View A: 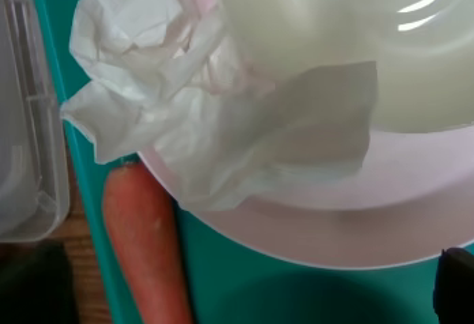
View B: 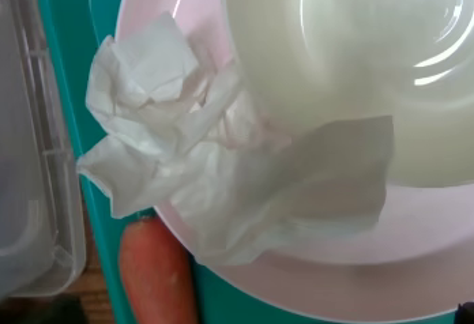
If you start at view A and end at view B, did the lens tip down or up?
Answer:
Up.
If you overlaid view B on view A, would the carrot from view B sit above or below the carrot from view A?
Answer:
Below.
